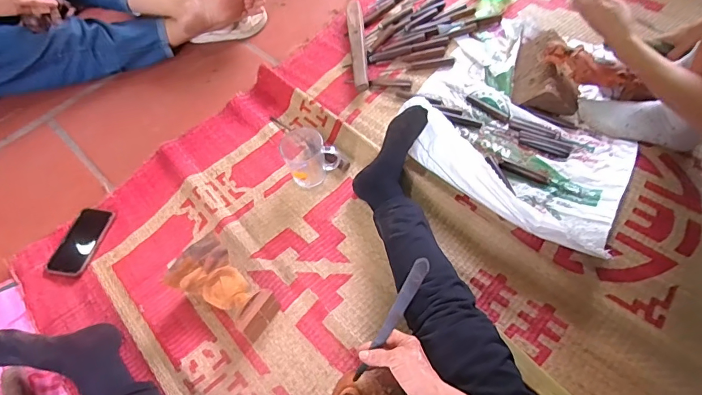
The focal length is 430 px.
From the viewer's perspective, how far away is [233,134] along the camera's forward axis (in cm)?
99.8

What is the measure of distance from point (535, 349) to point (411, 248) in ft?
0.833

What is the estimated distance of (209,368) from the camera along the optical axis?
2.348 feet

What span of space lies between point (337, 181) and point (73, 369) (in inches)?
21.87

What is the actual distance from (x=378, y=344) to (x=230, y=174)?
1.688 ft

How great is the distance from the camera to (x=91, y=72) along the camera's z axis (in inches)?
43.45

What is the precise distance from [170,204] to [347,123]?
417mm

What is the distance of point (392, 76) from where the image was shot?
41.09 inches

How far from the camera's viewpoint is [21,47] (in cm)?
101.8

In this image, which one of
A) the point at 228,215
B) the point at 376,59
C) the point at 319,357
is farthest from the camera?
the point at 376,59

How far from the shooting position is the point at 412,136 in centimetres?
83.0

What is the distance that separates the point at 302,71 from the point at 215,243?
0.526 meters

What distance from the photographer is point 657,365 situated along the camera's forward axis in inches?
26.08

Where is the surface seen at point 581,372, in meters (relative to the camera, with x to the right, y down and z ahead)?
(0.355, 0.269, 0.666)

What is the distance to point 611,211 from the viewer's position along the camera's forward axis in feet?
2.605

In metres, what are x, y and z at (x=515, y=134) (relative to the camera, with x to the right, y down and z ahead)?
(0.351, -0.135, 0.923)

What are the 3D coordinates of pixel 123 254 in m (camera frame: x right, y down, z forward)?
(-0.446, 0.113, 0.850)

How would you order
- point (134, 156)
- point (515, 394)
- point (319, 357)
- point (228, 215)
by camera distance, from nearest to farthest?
point (515, 394) → point (319, 357) → point (228, 215) → point (134, 156)

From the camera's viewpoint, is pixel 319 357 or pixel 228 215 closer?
pixel 319 357

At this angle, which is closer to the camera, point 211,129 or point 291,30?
point 211,129

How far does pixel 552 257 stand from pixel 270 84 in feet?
2.349

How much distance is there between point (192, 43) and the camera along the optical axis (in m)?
1.183

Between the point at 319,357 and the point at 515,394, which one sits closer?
the point at 515,394
